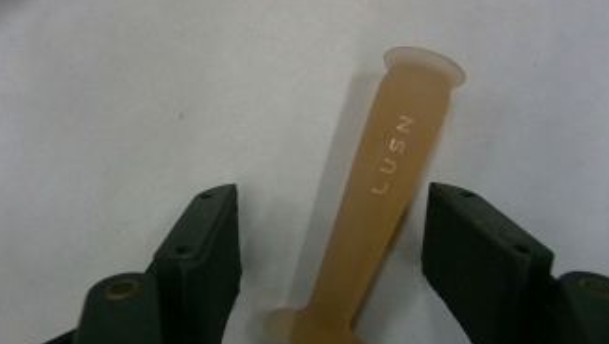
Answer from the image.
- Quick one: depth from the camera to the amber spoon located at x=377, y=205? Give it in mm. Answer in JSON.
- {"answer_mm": 97}
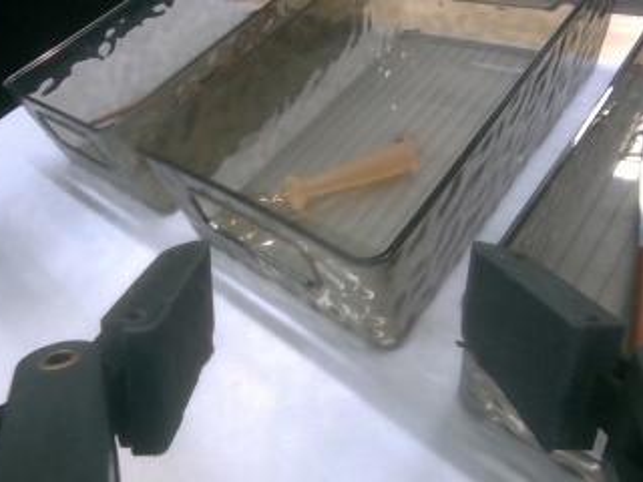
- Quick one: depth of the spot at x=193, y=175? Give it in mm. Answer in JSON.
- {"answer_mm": 197}
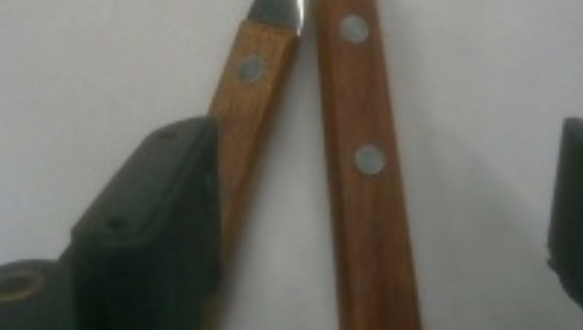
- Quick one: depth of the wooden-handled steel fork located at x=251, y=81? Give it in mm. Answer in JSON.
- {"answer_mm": 132}
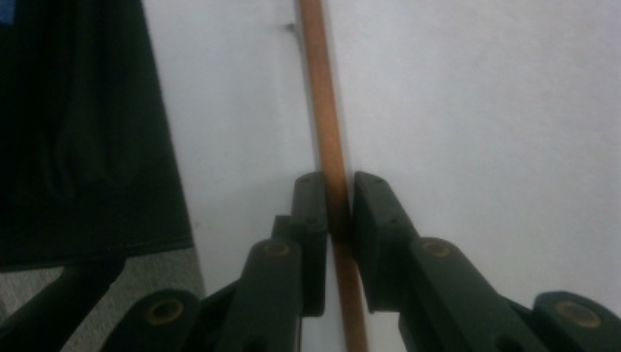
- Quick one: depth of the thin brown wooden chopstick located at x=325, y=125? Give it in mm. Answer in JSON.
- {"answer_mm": 105}
